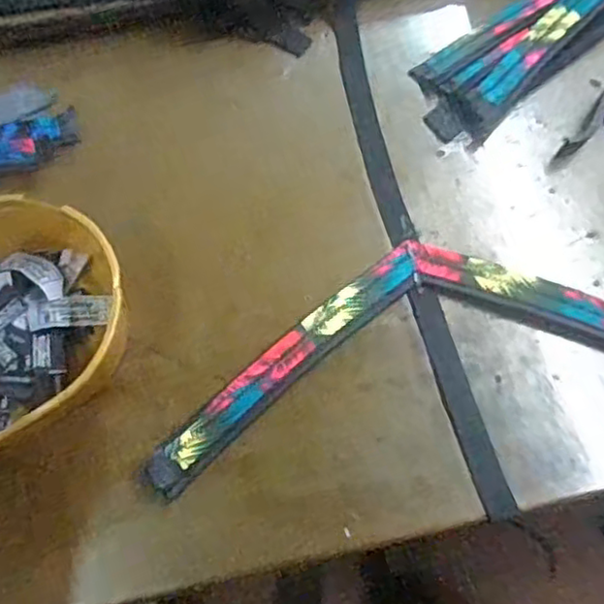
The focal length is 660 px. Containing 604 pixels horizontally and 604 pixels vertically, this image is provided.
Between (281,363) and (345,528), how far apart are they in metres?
0.10

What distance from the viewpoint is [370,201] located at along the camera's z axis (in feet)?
1.45

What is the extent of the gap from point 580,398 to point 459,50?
0.26 metres

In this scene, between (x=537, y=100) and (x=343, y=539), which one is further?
(x=537, y=100)

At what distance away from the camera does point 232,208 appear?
445mm

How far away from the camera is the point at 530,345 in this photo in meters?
0.42

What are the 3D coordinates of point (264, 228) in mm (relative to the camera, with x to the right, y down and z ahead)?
(-26, -50, 442)

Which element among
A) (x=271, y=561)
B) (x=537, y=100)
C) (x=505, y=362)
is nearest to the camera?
(x=271, y=561)

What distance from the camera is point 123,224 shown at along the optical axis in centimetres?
43.1

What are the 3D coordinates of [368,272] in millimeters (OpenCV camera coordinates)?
(42, -19, 420)

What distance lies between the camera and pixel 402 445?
15.48 inches

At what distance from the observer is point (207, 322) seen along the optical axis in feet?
1.37

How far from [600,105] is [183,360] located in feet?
1.11

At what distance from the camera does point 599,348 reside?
16.31 inches

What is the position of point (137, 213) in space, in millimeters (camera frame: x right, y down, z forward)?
(-112, -60, 435)

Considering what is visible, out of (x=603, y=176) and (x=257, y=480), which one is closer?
(x=257, y=480)

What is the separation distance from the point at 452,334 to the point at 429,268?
44 millimetres

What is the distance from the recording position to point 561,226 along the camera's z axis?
0.44m

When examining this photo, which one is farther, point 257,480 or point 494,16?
point 494,16

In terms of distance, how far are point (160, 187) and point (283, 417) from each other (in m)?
0.18

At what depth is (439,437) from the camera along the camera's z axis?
0.40m

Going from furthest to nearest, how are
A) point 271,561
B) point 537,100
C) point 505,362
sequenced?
point 537,100 → point 505,362 → point 271,561

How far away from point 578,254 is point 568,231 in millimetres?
17
